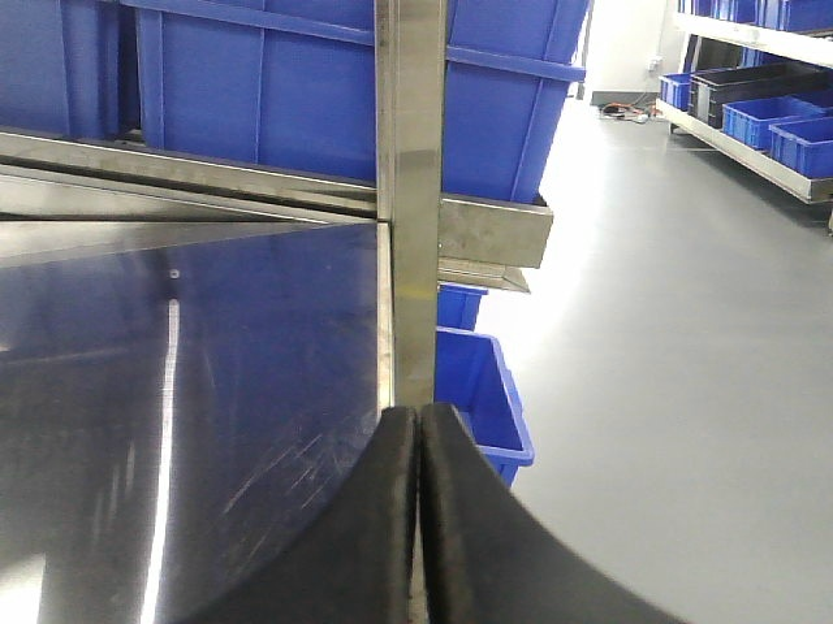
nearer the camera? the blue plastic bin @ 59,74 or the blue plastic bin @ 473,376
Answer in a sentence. For the blue plastic bin @ 59,74 versus the blue plastic bin @ 473,376, closer to the camera is the blue plastic bin @ 59,74.
